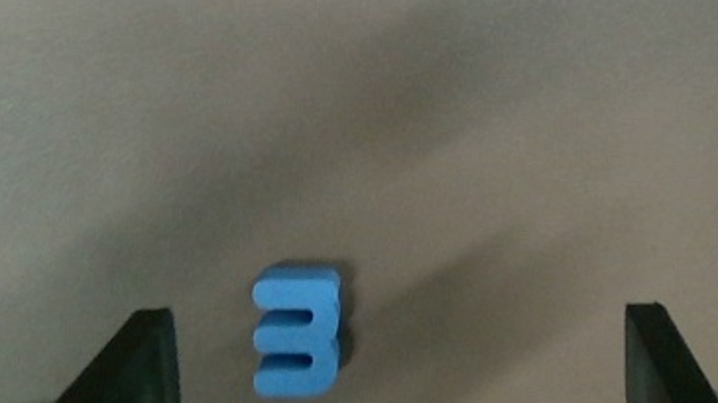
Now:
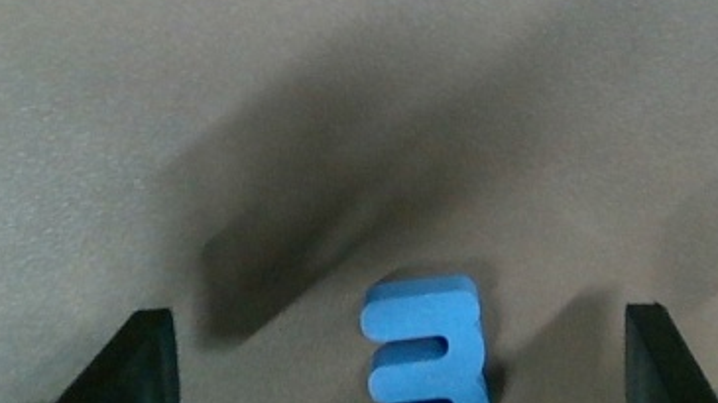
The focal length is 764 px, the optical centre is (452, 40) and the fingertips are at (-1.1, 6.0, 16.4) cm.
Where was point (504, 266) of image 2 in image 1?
[361, 263]
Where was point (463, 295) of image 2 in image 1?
[327, 283]
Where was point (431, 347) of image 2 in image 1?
[301, 317]
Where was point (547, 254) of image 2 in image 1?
[397, 254]
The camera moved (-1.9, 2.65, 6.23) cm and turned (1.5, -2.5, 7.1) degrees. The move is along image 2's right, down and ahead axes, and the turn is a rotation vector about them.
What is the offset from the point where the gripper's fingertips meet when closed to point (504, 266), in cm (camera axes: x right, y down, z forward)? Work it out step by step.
Match in image 1: (361, 263)
Lens distortion: small
Corrected for the turn = (361, 263) rotated by (-1.5, 2.5, -7.1) degrees = (424, 292)
Disparity in x = 424 - 504 = -80 px
Pixels from centre = 424 - 452 = -28 px
Depth = (focal length * move right - pixels from centre * move ahead) / disparity = (764 * (-1.9) - (-28) * 6.23) / (-80) = (-1451.6 - (-174.44)) / (-80) = -1277.16 / (-80) = 16.0 cm
Right of the camera = (x - centre x) * depth / focal length = (504 - 452) * 16.0 / 764 = 1.1 cm
Down from the camera = (y - centre y) * depth / focal length = (266 - 40) * 16.0 / 764 = 4.7 cm
From the fingertips = (right, down, depth) - fingertips = (1.1, 4.7, 16.0) - (-1.1, 6.0, 16.4) = (2.2, -1.3, -0.4) cm
Between the fingers? maybe
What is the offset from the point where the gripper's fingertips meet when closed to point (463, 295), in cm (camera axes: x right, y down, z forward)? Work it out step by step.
Match in image 1: (327, 283)
Lens distortion: small
Corrected for the turn = (327, 283) rotated by (-1.5, 2.5, -7.1) degrees = (392, 315)
Disparity in x = 392 - 463 = -71 px
Pixels from centre = 392 - 452 = -60 px
Depth = (focal length * move right - pixels from centre * move ahead) / disparity = (764 * (-1.9) - (-60) * 6.23) / (-71) = (-1451.6 - (-373.8)) / (-71) = -1077.8 / (-71) = 15.2 cm
Right of the camera = (x - centre x) * depth / focal length = (463 - 452) * 15.2 / 764 = 0.2 cm
Down from the camera = (y - centre y) * depth / focal length = (295 - 40) * 15.2 / 764 = 5.1 cm
From the fingertips = (right, down, depth) - fingertips = (0.2, 5.1, 15.2) - (-1.1, 6.0, 16.4) = (1.3, -0.9, -1.2) cm
Between the fingers? yes
